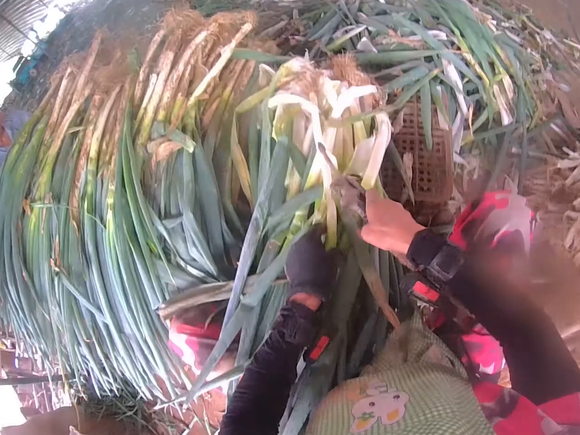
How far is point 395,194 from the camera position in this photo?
1.979ft

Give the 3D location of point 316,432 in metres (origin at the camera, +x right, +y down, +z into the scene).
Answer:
(0.022, 0.247, 0.248)

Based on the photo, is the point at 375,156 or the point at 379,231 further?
the point at 375,156

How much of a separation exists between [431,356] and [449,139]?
0.509m

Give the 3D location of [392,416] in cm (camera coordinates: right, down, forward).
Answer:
(9.9, 20.4, 21.6)

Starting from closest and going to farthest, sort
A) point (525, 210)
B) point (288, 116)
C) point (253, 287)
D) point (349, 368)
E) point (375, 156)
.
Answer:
1. point (525, 210)
2. point (349, 368)
3. point (253, 287)
4. point (375, 156)
5. point (288, 116)

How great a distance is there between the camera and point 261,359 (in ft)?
1.111

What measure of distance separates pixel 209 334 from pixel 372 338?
0.298 metres

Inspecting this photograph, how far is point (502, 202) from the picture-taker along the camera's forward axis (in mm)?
336

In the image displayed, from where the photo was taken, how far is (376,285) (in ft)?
1.370

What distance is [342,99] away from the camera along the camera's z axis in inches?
23.28

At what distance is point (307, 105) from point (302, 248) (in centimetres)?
35.4

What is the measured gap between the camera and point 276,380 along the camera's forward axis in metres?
0.326

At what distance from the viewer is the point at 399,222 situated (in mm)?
378

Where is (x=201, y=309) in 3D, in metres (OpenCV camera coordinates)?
(-0.183, 0.183, 0.523)

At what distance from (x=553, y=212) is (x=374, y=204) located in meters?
0.677

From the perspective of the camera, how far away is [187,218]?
542 millimetres

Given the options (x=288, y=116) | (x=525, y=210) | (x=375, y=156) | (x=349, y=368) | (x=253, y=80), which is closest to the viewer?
(x=525, y=210)

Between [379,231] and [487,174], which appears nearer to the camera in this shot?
[379,231]

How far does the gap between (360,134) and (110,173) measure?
60.3 cm

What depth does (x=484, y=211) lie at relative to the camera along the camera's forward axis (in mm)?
362

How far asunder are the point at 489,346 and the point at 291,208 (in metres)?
0.451
